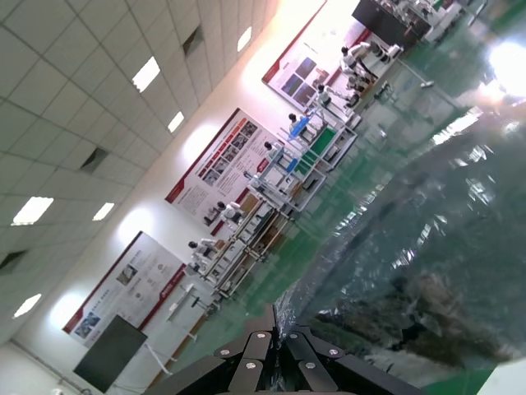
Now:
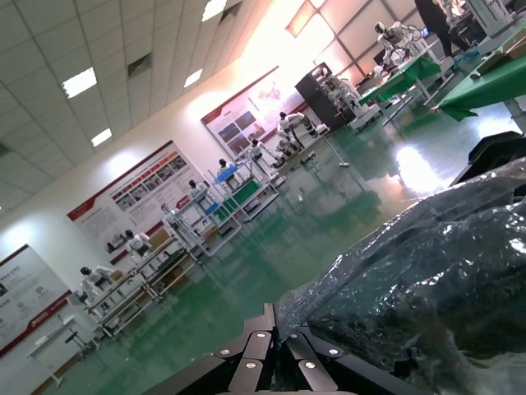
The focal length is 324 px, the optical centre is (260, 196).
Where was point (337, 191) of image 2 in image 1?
[421, 118]
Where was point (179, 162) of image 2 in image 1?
[250, 127]
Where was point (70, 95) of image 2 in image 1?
[141, 89]
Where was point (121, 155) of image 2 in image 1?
[196, 135]
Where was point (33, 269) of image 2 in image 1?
[151, 250]
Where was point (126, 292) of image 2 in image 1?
[231, 258]
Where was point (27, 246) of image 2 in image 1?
[141, 232]
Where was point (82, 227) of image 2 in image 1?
[180, 207]
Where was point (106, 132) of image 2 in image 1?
[178, 115]
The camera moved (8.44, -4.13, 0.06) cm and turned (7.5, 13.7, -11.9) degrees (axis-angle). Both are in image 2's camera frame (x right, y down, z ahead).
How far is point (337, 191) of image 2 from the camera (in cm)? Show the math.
In image 1: (421, 118)
Lens distortion: small
Corrected for the turn = (421, 118) rotated by (-7.5, -13.7, 11.9) degrees = (339, 190)
Disparity in x = 339 - 337 = 2 px, too small to triangulate
Depth by eye ≈ 496.1 cm
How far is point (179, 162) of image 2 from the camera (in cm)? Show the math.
In image 1: (250, 127)
Lens distortion: small
Corrected for the turn = (250, 127) rotated by (-7.5, -13.7, 11.9) degrees = (182, 160)
Disparity in x = 182 - 179 = 3 px, too small to triangulate
Depth by eye ≈ 797.2 cm
